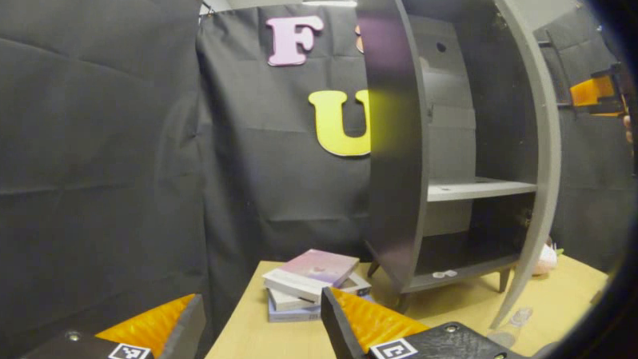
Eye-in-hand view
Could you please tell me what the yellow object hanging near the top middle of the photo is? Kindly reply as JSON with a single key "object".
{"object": "a yellow letter U"}
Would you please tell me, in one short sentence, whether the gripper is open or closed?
The gripper is open.
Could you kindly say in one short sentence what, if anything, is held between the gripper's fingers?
Nothing is held between the gripper's fingers.
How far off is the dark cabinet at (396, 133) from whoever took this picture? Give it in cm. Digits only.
54.7
